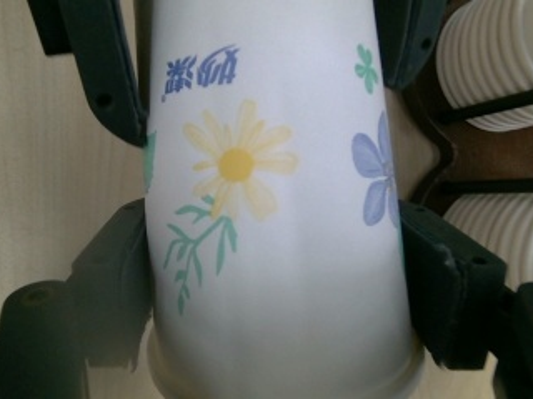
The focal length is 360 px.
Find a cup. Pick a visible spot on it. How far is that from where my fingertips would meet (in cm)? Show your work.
Where the fingertips would meet: at (266, 220), depth ≈ 11.2 cm
Cup: at (280, 316), depth ≈ 5.6 cm
Ahead = object depth − fingertip depth = 5.6 − 11.2 = -5.6 cm
Right of the fingertips ≈ -0.2 cm
Down from the fingertips ≈ 1.2 cm
Total distance = √(ahead² + right² + down²) = √((-5.6)² + (-0.2)² + 1.2²) = 5.7 cm
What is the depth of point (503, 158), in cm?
19.7
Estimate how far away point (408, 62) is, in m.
0.085
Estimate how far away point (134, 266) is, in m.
0.069
